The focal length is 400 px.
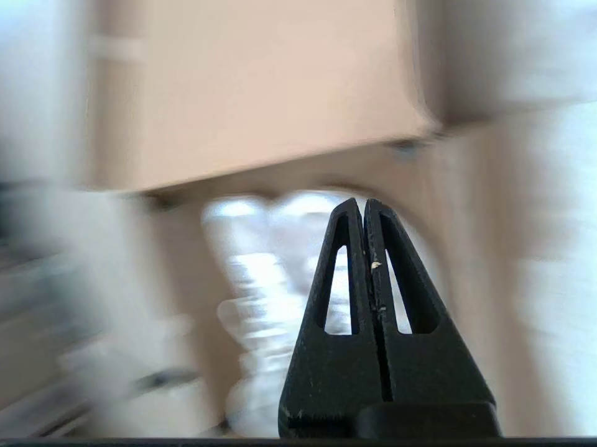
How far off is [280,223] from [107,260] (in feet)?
1.351

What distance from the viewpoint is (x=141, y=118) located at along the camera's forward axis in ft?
1.139

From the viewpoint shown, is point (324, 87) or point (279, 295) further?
point (279, 295)

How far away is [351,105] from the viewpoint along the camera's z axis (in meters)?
0.236

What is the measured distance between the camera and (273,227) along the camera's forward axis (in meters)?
0.356

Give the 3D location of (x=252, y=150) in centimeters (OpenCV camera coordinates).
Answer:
(-3.0, -4.9, 27.2)

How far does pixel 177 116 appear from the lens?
32.0 centimetres

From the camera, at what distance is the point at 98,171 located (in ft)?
1.252

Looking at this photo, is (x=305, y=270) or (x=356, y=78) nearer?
(x=356, y=78)

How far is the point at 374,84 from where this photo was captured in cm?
22.8

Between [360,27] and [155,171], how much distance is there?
197 mm

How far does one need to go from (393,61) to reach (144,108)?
220 mm

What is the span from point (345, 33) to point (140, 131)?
19.8 centimetres

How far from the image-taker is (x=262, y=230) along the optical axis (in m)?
0.364

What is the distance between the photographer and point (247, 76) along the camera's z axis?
28.3 cm

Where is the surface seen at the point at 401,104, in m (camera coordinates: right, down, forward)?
(0.058, -0.067, 0.220)

